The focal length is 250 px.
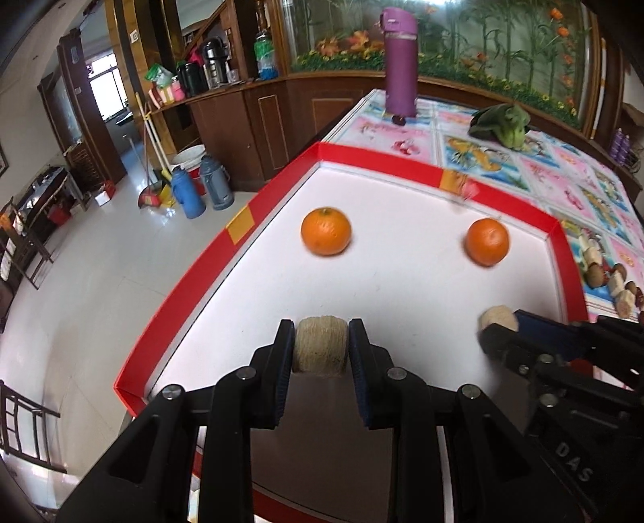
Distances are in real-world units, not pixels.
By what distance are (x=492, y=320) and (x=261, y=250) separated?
0.518 feet

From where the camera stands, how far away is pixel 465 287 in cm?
14.3

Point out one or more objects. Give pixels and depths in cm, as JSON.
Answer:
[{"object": "leafy green vegetable", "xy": [503, 125], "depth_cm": 27.6}, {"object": "purple bottle", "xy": [399, 60], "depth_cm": 30.2}, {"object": "red-rimmed white tray", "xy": [378, 159], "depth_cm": 21.1}]

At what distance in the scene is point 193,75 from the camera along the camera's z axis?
990mm

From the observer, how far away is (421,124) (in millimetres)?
357

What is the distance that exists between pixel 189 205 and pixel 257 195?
4.911ft

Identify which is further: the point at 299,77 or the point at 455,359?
the point at 299,77

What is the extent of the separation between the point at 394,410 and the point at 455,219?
17.4 cm

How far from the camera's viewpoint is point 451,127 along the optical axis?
0.351 meters

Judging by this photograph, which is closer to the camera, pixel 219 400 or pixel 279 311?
pixel 219 400

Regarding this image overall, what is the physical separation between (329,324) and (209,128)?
61.99 inches

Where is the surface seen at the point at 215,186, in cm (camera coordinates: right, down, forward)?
(-63.9, -48.6, 137.1)

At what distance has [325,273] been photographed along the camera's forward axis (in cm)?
15.6

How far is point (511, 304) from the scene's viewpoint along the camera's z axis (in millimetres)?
132

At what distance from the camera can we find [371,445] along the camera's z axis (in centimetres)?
9.3

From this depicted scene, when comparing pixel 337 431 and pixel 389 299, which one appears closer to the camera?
pixel 337 431

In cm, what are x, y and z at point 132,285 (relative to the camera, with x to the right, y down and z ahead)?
(-111.3, 11.8, 116.7)

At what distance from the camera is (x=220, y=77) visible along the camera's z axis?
1137 millimetres
